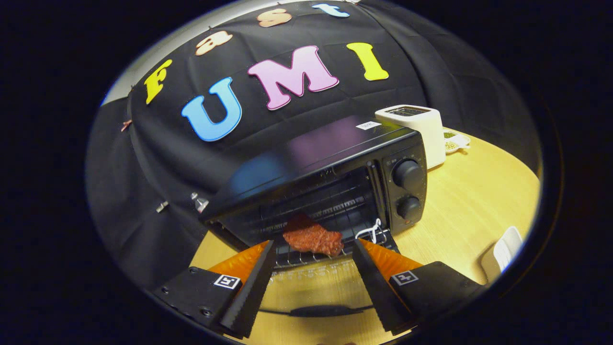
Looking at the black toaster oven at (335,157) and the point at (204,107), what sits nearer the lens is the black toaster oven at (335,157).
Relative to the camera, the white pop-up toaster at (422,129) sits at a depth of 10.1 inches.
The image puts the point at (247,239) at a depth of 9.7 inches.
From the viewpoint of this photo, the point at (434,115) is 9.3 inches away.
